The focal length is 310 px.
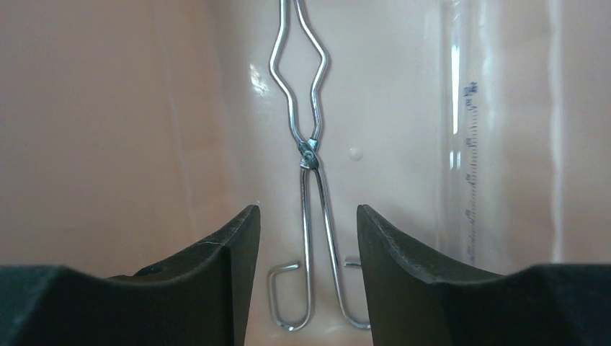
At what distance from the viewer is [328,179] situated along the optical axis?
193 millimetres

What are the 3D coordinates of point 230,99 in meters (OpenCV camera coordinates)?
(-0.049, -0.047, 0.189)

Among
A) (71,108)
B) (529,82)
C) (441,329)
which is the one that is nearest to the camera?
(441,329)

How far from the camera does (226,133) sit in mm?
193

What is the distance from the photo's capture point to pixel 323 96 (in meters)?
0.184

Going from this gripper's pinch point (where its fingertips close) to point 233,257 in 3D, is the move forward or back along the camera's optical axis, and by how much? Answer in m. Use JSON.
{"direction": "back", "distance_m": 0.054}

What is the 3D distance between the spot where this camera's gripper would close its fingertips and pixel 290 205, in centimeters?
4.9

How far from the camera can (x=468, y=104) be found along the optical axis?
17.4cm

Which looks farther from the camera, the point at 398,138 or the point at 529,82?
the point at 398,138

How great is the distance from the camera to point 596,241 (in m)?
0.127

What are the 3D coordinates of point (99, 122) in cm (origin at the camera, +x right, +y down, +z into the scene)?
(-7.9, -2.1, 11.6)

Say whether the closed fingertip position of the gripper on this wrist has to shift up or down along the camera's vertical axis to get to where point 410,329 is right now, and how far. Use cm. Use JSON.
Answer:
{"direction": "down", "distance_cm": 1.9}

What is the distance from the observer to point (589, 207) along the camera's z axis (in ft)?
0.421

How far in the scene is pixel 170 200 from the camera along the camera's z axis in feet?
0.493

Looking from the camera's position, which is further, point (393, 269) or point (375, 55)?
point (375, 55)

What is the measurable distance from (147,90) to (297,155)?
87 millimetres

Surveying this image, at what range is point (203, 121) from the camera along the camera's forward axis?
179 mm

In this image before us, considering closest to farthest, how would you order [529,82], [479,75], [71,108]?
[71,108]
[529,82]
[479,75]

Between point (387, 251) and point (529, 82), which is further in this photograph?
point (529, 82)

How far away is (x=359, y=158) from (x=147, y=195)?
0.115 m

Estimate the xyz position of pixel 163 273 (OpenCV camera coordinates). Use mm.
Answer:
(-33, 21, 69)

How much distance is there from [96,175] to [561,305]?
0.133 m

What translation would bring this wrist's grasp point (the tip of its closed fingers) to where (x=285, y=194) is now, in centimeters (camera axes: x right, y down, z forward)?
(-1.4, -0.5, 4.7)

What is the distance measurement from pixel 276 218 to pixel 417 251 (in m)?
0.124

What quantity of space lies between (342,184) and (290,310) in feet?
0.307

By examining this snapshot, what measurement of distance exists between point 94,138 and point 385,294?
114mm

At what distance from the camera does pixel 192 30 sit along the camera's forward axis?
173 millimetres
